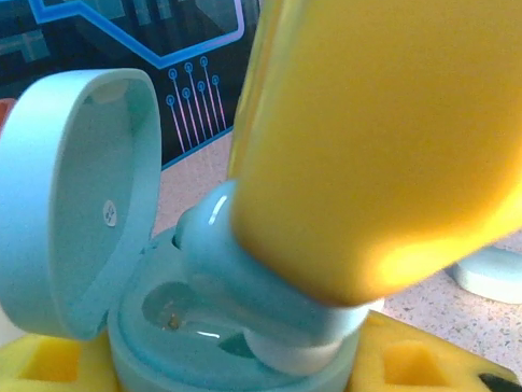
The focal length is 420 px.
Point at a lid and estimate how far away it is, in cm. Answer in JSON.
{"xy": [74, 186], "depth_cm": 6.7}
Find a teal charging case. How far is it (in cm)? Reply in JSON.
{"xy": [80, 269], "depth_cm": 6.5}
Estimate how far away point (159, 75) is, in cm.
67.2
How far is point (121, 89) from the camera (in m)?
0.078
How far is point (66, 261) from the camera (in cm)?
6.1
